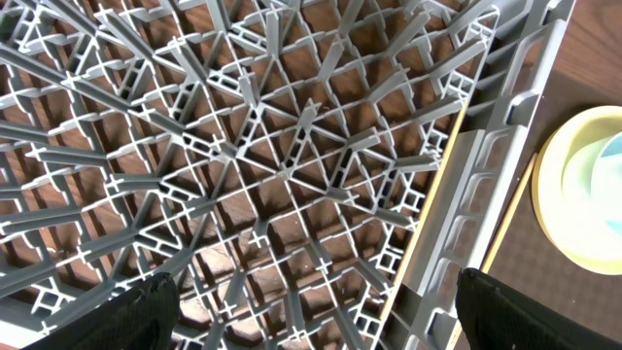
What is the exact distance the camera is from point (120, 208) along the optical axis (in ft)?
0.948

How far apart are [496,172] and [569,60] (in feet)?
0.751

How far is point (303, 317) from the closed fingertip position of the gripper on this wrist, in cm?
25.1

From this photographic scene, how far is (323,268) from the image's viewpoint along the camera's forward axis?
0.310 meters

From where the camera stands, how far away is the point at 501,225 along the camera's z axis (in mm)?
344

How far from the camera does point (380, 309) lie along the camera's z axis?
321 millimetres

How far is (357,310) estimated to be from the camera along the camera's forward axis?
31.4 centimetres

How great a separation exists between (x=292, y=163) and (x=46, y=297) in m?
0.254

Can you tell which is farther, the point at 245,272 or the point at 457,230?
the point at 245,272

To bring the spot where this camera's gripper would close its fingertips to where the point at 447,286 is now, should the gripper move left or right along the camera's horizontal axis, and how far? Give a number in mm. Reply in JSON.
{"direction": "right", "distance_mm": 110}

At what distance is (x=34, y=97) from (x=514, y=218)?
0.499 meters

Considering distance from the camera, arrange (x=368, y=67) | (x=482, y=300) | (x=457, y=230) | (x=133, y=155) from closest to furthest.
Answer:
1. (x=482, y=300)
2. (x=457, y=230)
3. (x=133, y=155)
4. (x=368, y=67)

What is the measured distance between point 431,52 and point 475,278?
309 millimetres

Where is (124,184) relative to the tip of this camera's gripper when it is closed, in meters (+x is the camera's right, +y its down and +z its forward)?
(-0.144, -0.027, 0.146)

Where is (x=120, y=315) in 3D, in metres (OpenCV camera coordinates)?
(-0.043, 0.031, 0.069)

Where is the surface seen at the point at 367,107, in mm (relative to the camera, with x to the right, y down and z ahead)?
(56, -70, 325)

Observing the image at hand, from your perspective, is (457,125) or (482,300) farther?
(457,125)

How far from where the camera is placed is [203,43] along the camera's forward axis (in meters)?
0.307

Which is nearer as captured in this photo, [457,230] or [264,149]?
[457,230]

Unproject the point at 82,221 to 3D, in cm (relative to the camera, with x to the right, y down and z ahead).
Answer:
(-21.0, 4.1, 28.4)

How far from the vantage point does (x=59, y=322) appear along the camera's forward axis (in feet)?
0.758

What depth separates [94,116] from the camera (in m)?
0.283

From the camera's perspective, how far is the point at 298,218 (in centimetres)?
31.7

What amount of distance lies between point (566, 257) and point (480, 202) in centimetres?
19.3

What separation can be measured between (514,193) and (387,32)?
22.5cm

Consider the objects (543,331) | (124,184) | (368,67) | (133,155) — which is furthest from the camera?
(368,67)

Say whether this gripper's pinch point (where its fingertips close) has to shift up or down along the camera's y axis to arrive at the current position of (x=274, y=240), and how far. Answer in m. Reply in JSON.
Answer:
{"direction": "down", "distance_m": 0.032}
